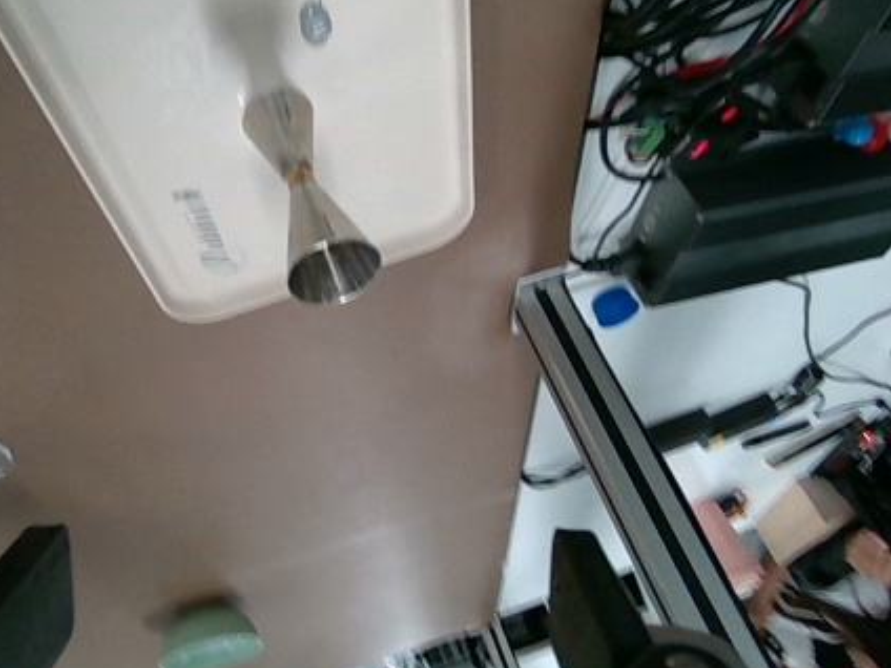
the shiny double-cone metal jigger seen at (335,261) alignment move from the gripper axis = left 0.3 cm / up 4.6 cm
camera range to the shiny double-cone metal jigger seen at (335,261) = 38.7 cm
